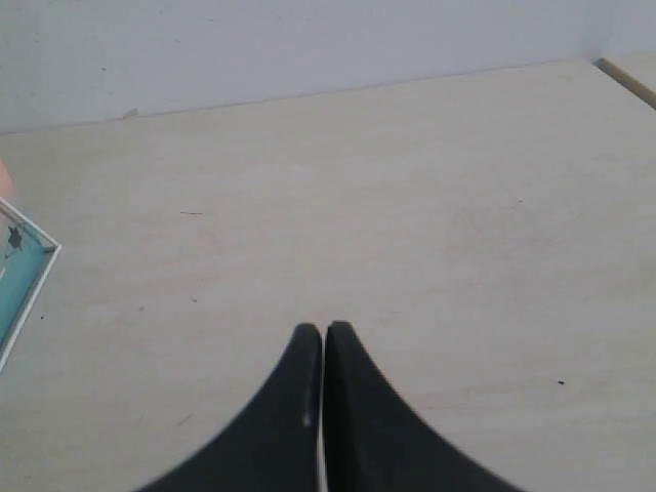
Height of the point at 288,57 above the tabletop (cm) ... 5.1
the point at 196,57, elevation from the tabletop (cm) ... 6.5
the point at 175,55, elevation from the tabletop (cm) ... 7.1
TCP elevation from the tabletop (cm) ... 16.6
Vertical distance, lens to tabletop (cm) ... 26.4
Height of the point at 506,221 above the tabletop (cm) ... 0.0
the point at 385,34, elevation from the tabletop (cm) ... 6.4
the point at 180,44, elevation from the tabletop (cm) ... 8.2
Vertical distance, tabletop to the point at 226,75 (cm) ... 3.7
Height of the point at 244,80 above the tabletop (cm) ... 2.8
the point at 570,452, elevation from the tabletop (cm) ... 0.0
